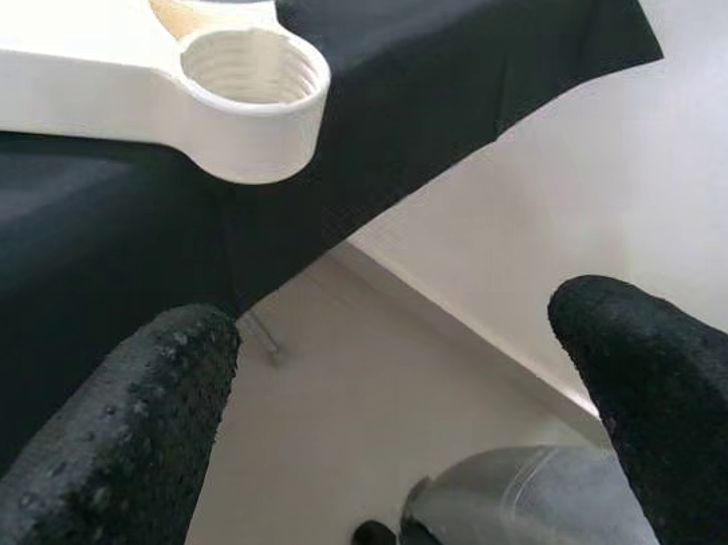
Which one is closer up, the point at (136, 235) or the point at (239, 285)?
point at (136, 235)

The point at (311, 111) from the point at (239, 285), distance? Answer in cm. Roughly is fine.
12

Could you estimate how far the point at (183, 354) is from the camera? Answer in cm. Roughly is fine.
8

Who's farther from the camera here, the point at (644, 307) or the point at (311, 111)?
point at (311, 111)

What distance is the point at (140, 415) from the camera at? Answer in cm. Roughly is fine.
7

How far from the camera would you say the point at (24, 236) is? Answer in cm. Roughly is fine.
20

